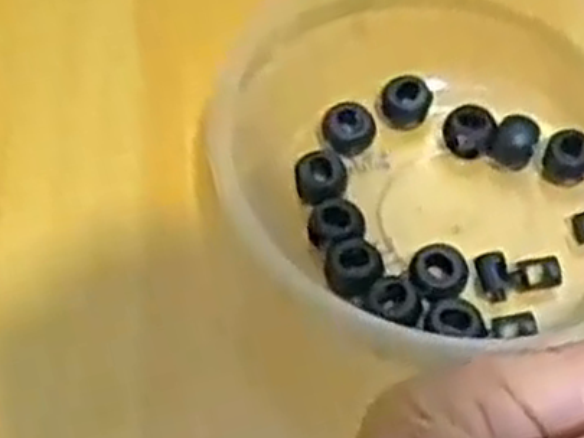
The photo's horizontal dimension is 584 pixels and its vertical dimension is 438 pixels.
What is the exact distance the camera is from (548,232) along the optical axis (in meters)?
0.350

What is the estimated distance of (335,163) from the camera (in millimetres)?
354

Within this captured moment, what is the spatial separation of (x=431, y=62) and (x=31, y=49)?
14.5 cm

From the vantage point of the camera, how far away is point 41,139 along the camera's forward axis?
37.9cm

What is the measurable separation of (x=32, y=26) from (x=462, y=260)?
0.185 meters

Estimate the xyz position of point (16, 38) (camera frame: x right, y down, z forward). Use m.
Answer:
(-0.101, -0.066, 0.405)

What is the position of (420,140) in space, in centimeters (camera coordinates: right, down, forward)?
(4.3, -2.6, 36.8)

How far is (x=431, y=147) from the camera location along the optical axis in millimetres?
367

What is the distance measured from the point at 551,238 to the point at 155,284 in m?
0.126

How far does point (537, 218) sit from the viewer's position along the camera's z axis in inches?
13.93

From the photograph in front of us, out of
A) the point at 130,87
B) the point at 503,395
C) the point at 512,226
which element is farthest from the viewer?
the point at 130,87

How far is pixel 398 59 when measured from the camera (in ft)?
1.265

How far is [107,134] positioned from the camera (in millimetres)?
379

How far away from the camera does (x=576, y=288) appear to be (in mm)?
341

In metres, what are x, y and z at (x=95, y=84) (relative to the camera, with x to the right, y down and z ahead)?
(-0.069, -0.048, 0.391)

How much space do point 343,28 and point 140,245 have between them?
0.354 feet

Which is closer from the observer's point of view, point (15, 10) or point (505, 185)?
point (505, 185)

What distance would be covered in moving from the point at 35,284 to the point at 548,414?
0.606ft

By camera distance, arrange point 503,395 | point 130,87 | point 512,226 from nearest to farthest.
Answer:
point 503,395 → point 512,226 → point 130,87

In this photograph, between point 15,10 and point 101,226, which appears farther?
point 15,10

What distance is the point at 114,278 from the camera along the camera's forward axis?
0.351 meters

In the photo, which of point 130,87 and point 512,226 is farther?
point 130,87
